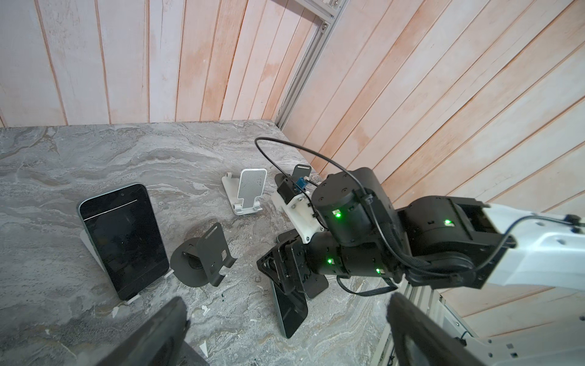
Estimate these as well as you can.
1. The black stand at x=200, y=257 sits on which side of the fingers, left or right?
left
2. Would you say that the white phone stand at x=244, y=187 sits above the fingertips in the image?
yes
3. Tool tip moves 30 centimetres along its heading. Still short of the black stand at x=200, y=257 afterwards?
no
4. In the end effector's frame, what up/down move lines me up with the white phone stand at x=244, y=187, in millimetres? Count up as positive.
-111
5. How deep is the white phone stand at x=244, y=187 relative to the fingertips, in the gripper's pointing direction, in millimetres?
342
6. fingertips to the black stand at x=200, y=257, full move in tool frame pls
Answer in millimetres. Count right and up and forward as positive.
-127, -135, 171
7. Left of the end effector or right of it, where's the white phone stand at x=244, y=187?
left
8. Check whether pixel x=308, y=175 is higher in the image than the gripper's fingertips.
yes
